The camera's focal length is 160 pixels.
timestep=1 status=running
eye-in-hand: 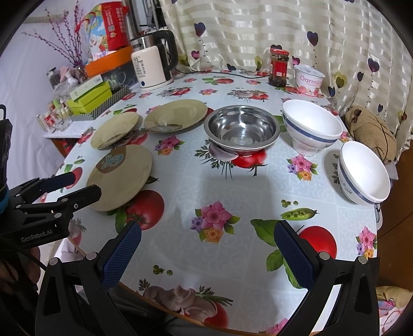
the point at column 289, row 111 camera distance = 22.7 cm
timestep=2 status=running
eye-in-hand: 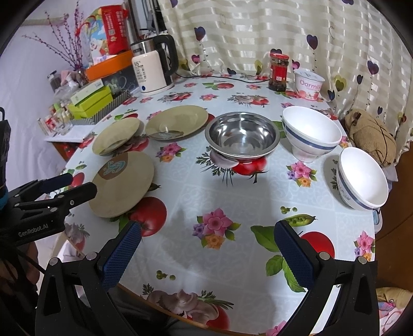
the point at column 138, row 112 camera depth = 45.2 cm
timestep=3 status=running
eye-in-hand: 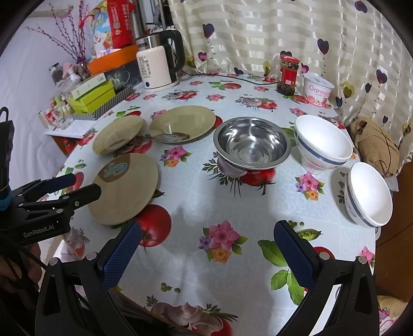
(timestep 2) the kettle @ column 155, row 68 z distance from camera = 47.0 cm
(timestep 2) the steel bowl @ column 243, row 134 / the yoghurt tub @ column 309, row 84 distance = 33.8 cm
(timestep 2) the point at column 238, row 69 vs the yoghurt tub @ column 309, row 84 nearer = The yoghurt tub @ column 309, row 84
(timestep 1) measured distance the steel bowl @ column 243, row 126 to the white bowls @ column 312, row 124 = 13.8 cm
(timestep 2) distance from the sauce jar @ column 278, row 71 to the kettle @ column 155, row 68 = 43.3 cm
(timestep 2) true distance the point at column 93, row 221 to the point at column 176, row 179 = 17.3 cm
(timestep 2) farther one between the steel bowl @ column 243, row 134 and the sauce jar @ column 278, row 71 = The sauce jar
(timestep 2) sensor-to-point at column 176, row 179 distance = 25.8 cm
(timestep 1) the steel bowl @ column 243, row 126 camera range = 29.1 cm
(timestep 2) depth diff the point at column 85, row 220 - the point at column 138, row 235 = 12.8 cm
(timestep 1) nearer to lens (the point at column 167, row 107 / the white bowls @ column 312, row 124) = The white bowls @ column 312, row 124
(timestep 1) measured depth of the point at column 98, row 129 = 36.6 cm
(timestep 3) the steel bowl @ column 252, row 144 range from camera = 28.5 cm
